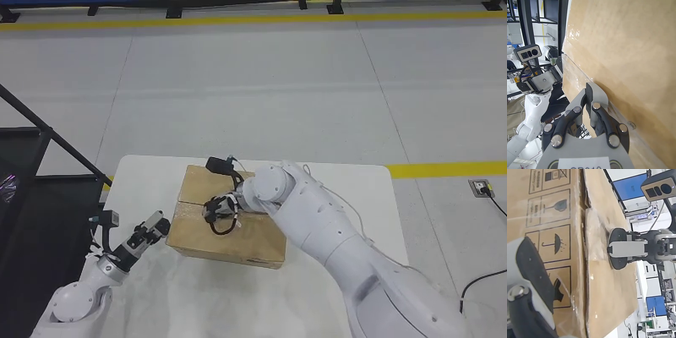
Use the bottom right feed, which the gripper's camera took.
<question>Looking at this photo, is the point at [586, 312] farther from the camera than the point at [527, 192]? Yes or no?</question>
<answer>No</answer>
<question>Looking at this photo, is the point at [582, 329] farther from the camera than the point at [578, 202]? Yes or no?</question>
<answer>No</answer>
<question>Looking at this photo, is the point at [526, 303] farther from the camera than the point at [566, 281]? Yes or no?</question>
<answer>No</answer>
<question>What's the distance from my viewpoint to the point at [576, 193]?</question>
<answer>16.2 centimeters</answer>
